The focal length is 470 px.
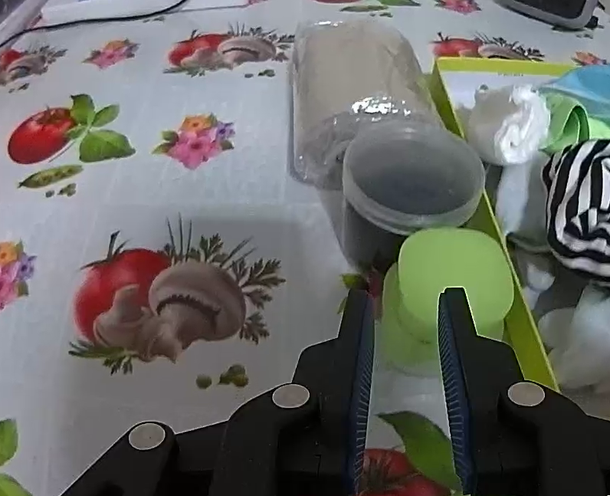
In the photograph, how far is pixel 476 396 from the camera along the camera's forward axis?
7.9 cm

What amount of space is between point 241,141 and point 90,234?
0.123 metres

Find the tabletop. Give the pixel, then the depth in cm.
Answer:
[96, 260], 26.6 cm

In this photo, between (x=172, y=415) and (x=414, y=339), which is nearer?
(x=414, y=339)

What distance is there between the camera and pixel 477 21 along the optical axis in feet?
1.457

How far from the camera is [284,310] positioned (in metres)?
0.245

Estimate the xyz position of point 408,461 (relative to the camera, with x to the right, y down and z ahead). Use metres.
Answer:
(0.042, 0.097, 0.195)

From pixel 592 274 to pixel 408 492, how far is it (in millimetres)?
127

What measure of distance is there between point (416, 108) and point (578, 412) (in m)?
0.209

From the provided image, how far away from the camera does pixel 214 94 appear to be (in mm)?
357

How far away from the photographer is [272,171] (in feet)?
1.000

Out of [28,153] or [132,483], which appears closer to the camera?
[132,483]

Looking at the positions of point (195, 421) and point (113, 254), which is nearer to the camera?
point (195, 421)

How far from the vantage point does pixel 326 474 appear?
0.072 meters

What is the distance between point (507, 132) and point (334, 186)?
0.377 feet

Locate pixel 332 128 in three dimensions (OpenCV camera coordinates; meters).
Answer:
(0.014, -0.064, 0.249)

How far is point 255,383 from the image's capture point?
0.727 ft

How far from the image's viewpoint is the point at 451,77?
338mm
